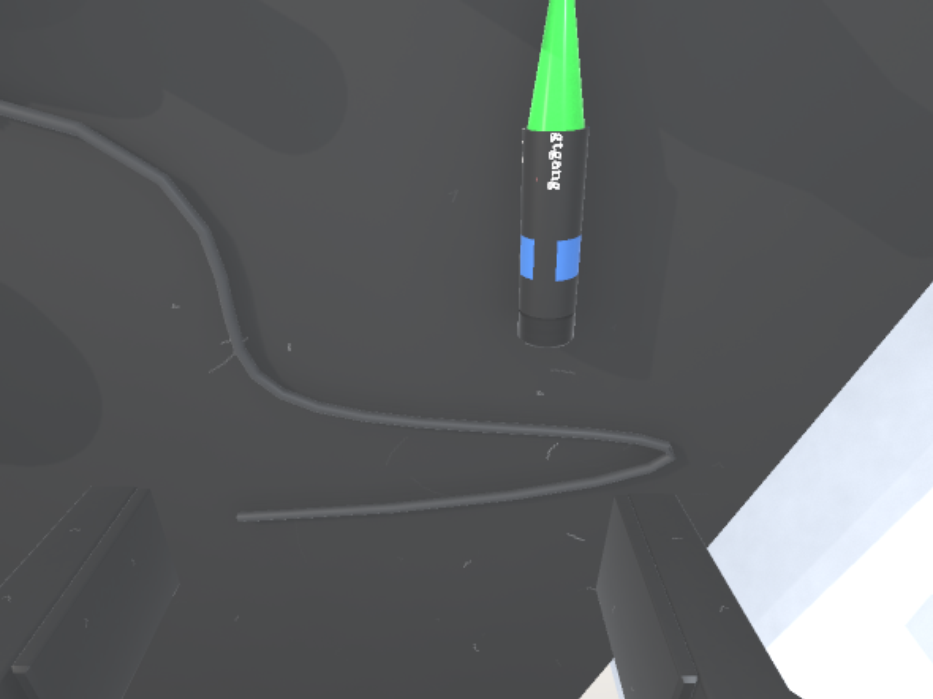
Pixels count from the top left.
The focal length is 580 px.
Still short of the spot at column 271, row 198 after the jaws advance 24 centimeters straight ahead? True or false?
false

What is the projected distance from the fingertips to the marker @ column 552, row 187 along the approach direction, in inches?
roughly 4 inches

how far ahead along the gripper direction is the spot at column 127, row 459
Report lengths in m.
roughly 0.11 meters

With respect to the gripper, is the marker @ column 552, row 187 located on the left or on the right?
right

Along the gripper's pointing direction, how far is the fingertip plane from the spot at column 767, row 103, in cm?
roughly 11 centimeters

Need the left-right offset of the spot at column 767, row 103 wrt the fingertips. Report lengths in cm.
10 centimeters to the right

